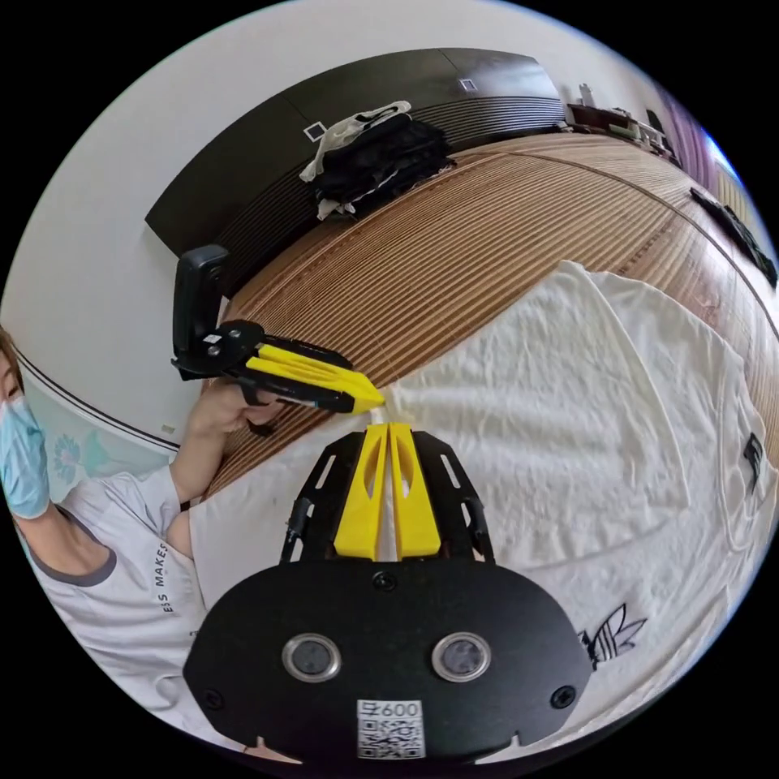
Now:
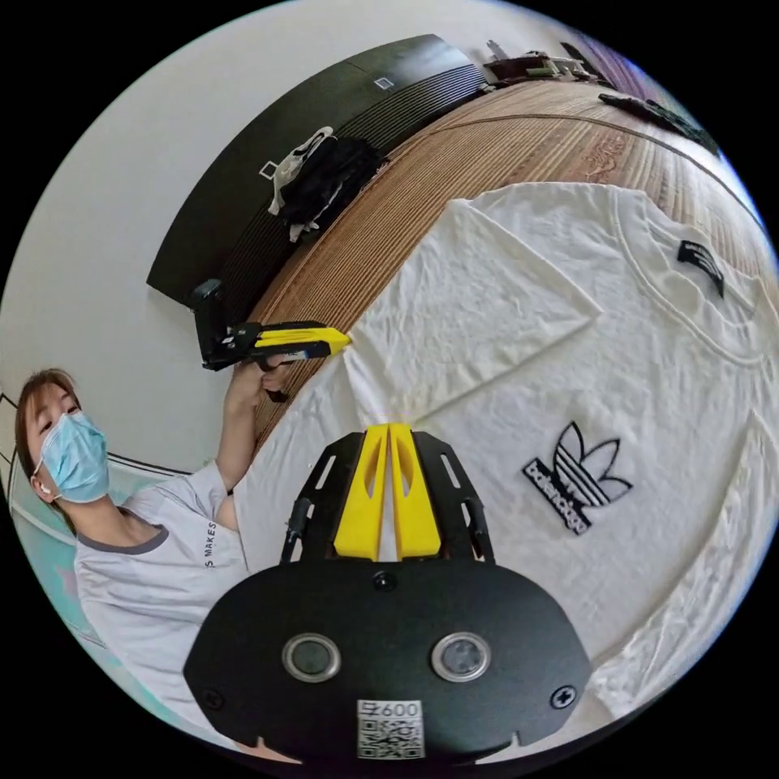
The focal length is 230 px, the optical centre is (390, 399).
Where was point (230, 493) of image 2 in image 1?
[185, 509]
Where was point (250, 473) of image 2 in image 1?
[212, 504]
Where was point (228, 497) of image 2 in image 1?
[182, 513]
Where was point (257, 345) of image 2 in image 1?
moved
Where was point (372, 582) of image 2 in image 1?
on the gripper
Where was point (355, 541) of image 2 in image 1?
on the gripper
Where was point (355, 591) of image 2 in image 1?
on the gripper
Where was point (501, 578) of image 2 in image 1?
on the gripper
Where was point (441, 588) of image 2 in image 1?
on the gripper
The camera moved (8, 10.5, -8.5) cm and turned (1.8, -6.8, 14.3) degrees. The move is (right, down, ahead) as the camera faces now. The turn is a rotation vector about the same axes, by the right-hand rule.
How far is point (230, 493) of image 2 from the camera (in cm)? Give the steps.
Same point in image 1: (185, 509)
Lens distortion: too large to triangulate
Estimated depth ≈ 46.2 cm
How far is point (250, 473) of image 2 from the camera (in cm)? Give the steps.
Same point in image 1: (212, 504)
Lens distortion: too large to triangulate
Estimated depth ≈ 41.9 cm
